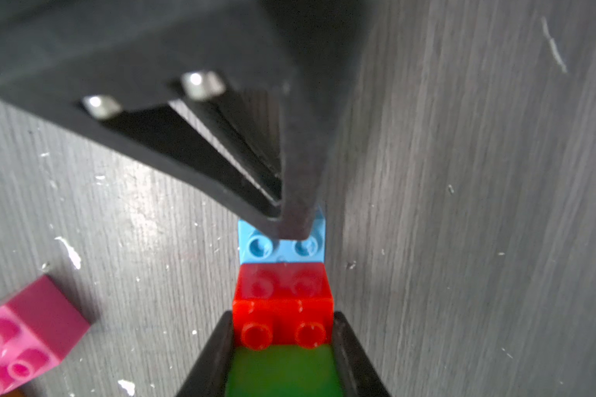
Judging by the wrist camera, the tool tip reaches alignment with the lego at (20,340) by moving down.
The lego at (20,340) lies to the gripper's left.
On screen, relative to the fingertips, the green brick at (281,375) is lower.
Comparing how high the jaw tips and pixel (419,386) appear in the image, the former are higher.
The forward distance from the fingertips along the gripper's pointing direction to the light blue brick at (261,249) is 1.0 cm.
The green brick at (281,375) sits 2.3 cm from the gripper's fingertips.
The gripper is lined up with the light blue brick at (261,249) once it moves 1.2 cm to the left and 2.4 cm up.
